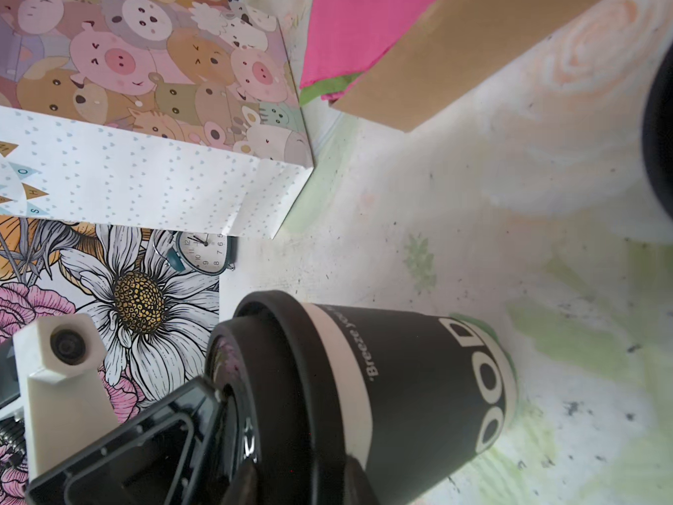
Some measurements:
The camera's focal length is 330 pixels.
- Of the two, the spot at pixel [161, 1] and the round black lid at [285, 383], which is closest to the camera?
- The round black lid at [285, 383].
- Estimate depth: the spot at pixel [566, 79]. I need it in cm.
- 15.2 cm.
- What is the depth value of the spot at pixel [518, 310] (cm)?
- 16.0 cm.
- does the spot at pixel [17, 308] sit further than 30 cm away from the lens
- Yes.
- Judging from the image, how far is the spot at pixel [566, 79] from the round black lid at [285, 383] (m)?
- 0.157 m.
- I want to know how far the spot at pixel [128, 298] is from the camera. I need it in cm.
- 53.0 cm.
